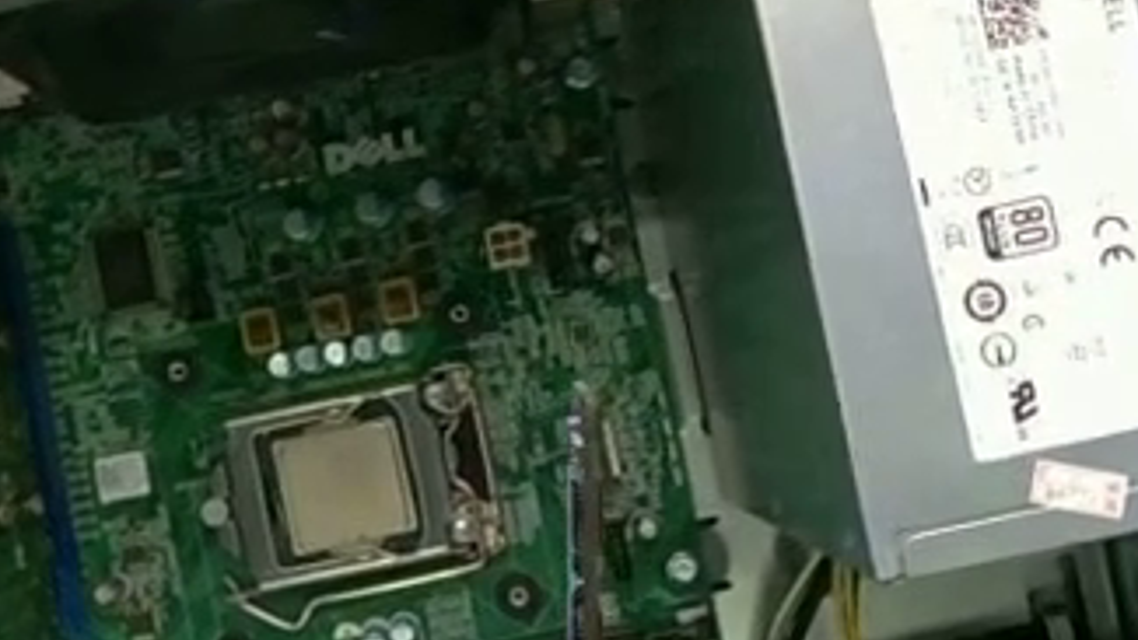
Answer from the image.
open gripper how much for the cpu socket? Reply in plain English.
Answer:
roughly 0.065 m
